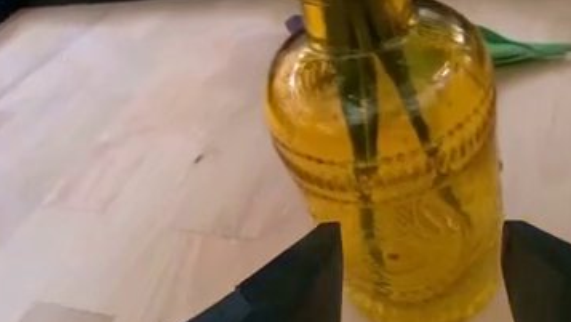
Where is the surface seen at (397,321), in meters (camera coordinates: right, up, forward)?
(0.038, -0.054, 0.172)

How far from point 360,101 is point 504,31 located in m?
0.208

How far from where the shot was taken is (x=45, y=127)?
371 millimetres

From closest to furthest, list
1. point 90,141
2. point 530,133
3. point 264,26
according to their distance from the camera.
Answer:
point 530,133, point 90,141, point 264,26

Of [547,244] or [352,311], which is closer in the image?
[547,244]

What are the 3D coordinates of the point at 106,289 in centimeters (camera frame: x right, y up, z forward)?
(-7.7, -5.6, 24.2)

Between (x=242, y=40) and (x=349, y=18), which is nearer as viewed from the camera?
(x=349, y=18)

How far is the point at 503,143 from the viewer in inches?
8.80

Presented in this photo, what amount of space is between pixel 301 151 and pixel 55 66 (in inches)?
14.37

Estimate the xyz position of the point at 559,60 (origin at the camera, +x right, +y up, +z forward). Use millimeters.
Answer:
(143, 53, 253)

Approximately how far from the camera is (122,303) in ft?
0.762

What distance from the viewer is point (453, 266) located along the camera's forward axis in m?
0.154

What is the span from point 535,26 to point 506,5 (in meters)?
0.033

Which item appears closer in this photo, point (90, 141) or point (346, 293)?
point (346, 293)

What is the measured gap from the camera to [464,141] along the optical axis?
128 mm

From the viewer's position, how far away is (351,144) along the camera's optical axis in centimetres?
12.6

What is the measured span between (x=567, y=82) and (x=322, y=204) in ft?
0.547

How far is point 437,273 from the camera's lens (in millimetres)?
154

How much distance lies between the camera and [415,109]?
0.122 m

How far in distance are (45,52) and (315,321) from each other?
1.487 ft

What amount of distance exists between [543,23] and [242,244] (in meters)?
0.209

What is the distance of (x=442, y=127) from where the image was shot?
4.88 inches

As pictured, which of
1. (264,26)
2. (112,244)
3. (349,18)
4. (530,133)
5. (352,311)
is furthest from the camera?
(264,26)
